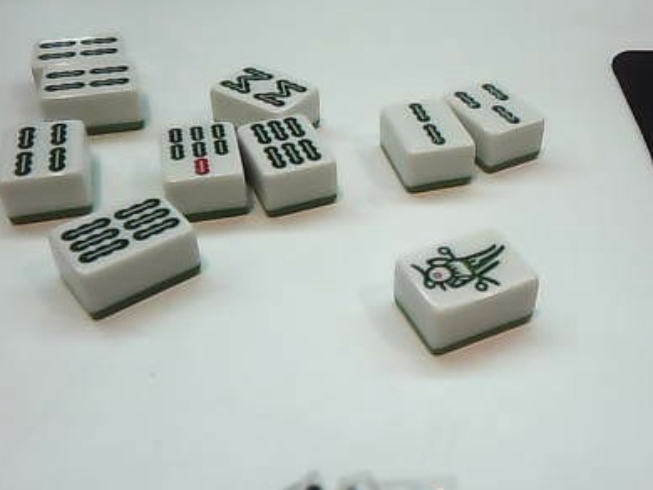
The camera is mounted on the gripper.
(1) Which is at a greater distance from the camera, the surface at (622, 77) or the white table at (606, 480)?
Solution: The surface at (622, 77).
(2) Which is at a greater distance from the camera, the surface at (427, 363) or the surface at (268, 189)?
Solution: The surface at (268, 189).
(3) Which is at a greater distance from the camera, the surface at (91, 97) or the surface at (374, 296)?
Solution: The surface at (91, 97).
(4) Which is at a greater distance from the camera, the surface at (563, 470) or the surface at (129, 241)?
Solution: The surface at (129, 241).
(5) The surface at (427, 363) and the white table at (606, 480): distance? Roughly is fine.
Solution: 7 cm.
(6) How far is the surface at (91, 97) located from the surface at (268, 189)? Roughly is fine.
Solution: 11 cm.
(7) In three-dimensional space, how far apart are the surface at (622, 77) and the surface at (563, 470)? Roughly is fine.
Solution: 26 cm.
